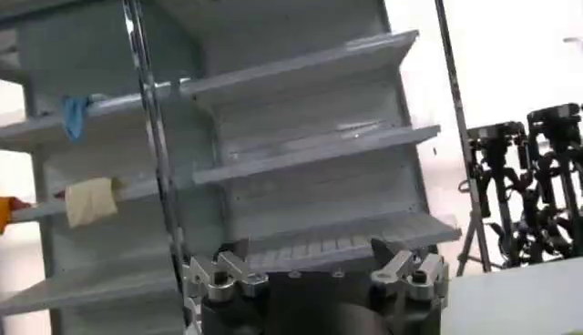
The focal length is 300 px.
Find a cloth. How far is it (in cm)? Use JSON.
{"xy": [89, 201], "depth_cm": 110.8}
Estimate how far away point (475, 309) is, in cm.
45.3
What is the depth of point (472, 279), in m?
0.55
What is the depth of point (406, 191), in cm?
138.7
